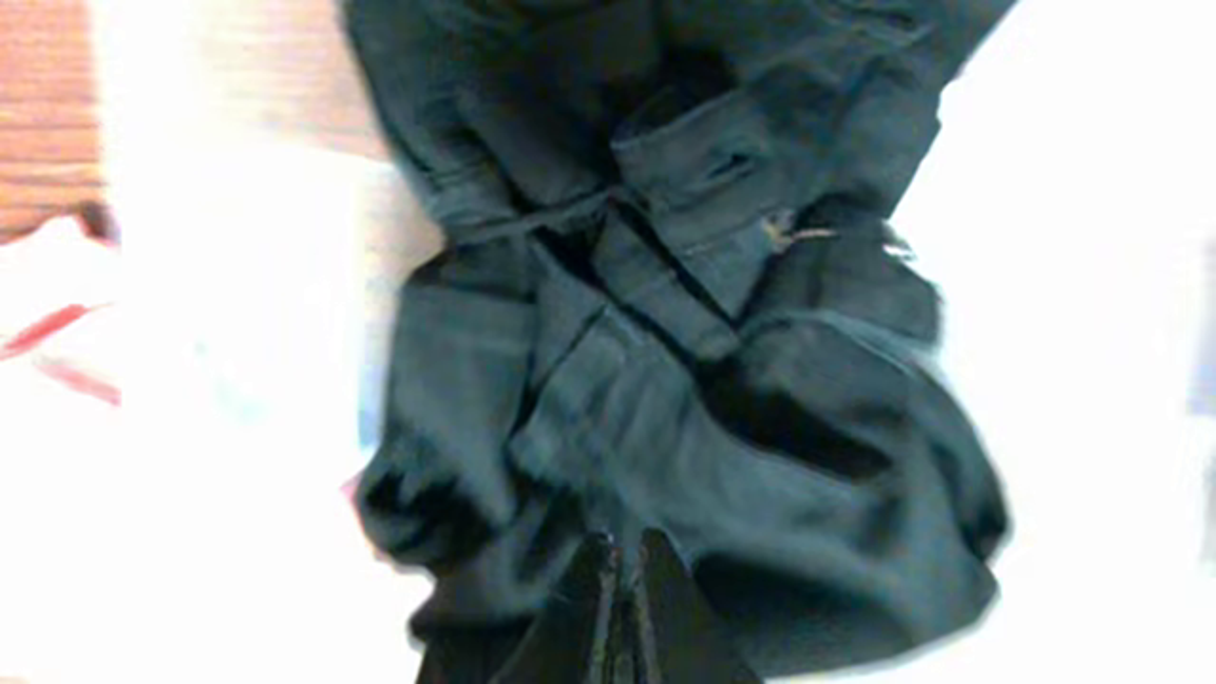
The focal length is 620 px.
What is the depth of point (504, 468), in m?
0.19
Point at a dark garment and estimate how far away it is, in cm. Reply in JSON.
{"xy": [665, 342], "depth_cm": 18.4}
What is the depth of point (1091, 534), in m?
0.29
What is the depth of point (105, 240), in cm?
23.9
